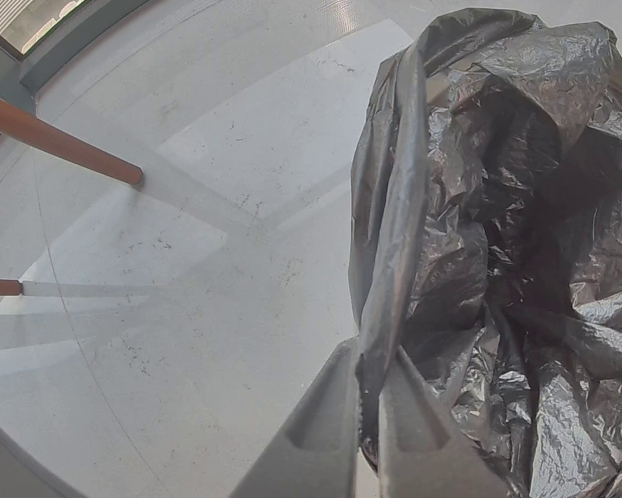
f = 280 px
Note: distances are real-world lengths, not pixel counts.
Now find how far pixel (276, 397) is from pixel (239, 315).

approximately 10.8 centimeters

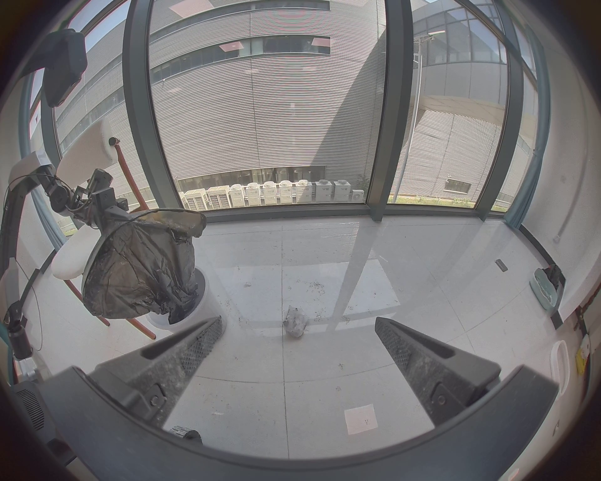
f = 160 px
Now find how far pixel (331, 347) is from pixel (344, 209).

approximately 88.2 centimeters

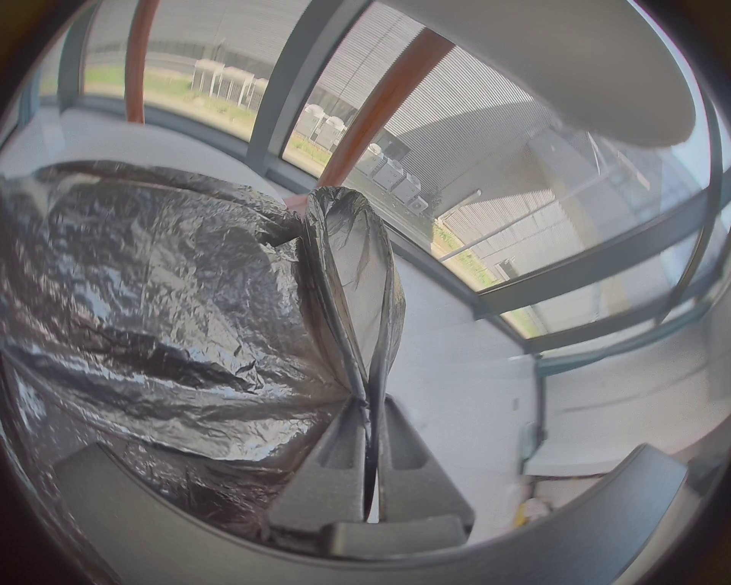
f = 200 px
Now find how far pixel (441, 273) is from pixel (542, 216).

approximately 60.1 centimeters

